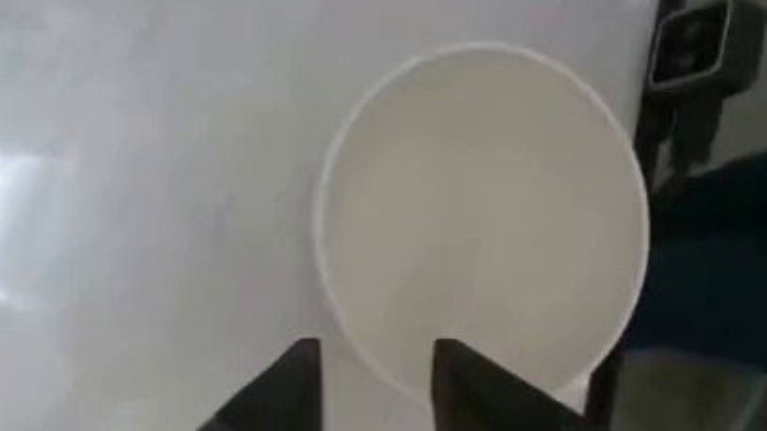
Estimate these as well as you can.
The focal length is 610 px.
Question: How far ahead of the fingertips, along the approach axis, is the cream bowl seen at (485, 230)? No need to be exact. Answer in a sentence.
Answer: The remaining forward travel before the fingers are even with the cream bowl seen at (485, 230) is 0.22 m.

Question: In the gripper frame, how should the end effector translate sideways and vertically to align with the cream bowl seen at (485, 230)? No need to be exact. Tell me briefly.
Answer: Move the gripper 0.08 m right and 0.04 m down.

